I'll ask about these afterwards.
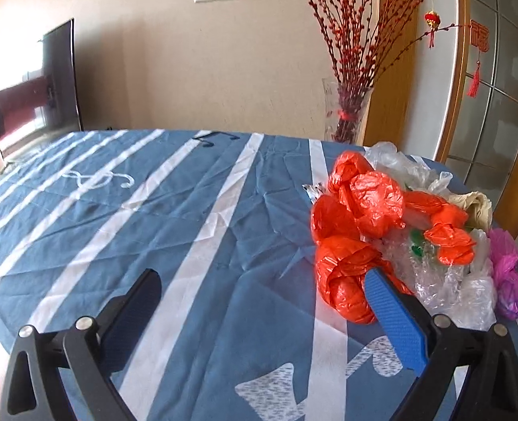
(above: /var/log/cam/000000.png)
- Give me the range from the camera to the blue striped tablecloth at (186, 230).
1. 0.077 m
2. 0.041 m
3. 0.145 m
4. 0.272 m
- 4
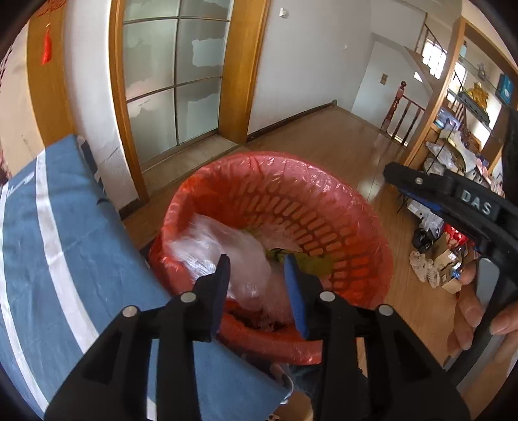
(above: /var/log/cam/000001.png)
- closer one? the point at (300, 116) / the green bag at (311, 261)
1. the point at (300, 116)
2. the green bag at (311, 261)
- 2
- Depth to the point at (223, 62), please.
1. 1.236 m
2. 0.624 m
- 1
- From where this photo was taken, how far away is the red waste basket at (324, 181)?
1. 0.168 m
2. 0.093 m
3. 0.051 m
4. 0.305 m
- 4
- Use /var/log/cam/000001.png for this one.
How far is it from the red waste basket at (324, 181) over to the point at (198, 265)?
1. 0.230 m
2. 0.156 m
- 1
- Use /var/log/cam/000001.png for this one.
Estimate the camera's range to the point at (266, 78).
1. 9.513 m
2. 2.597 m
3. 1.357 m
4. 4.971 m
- 3
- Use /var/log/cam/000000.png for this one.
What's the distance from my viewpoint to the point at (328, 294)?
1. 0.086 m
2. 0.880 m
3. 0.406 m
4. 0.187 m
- 4
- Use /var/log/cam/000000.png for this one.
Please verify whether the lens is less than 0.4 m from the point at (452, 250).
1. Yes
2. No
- 1
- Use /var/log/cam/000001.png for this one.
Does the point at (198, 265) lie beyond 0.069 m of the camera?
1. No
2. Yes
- 2
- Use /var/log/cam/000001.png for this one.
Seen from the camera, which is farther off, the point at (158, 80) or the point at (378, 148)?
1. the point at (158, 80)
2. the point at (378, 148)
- 2
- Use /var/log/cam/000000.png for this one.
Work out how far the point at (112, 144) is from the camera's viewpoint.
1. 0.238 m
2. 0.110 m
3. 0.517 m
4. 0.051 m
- 3
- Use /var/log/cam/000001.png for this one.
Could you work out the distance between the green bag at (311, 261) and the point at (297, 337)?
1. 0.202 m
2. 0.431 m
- 1
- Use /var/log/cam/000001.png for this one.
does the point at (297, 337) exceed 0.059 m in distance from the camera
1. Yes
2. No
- 1
